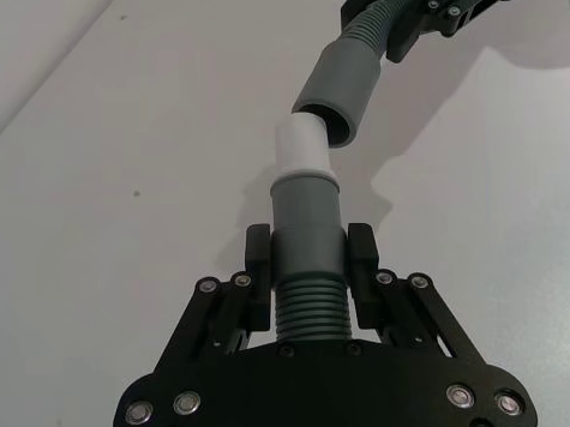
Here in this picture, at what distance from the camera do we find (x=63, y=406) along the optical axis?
0.904 feet

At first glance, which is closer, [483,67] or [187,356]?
[187,356]

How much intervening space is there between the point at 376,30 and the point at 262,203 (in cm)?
16.2

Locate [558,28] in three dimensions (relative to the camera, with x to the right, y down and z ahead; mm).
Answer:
(286, -193, 473)

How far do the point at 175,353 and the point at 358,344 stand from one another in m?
0.048

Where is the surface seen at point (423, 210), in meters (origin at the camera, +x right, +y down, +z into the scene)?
(0.095, -0.002, 0.323)

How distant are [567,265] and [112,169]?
336mm

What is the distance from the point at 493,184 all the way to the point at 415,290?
226mm

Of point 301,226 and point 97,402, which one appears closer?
point 301,226

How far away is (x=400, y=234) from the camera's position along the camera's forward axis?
1.019 feet

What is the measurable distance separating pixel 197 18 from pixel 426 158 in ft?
1.053

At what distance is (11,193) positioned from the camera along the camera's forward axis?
0.375m

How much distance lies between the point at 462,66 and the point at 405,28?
0.237m

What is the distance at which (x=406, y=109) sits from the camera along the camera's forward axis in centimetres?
39.9

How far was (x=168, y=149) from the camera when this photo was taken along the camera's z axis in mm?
391

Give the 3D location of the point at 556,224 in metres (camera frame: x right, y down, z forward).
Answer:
(0.183, 0.008, 0.314)

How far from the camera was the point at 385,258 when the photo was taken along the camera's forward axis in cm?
29.9

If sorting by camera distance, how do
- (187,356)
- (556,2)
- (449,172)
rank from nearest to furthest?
(187,356), (449,172), (556,2)

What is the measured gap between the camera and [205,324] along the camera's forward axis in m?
0.142

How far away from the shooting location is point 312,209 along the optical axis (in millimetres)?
170

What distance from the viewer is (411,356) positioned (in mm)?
117

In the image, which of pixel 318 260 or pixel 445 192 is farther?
pixel 445 192

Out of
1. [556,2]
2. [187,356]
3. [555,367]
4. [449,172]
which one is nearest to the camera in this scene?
[187,356]
